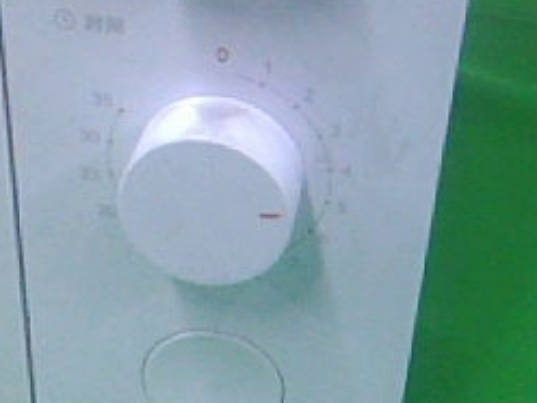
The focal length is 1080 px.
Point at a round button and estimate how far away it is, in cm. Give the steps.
Location: (213, 384)
Endpoints: (143, 386), (282, 386)
Apparent size = 282 − 143 = 139 px
True size ≈ 3.4 cm
Depth = focal length × true size / apparent size = 1080 × 3.4 / 139 = 26.4 cm
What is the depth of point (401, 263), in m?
0.240
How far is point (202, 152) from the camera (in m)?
0.211
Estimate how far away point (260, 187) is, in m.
0.214
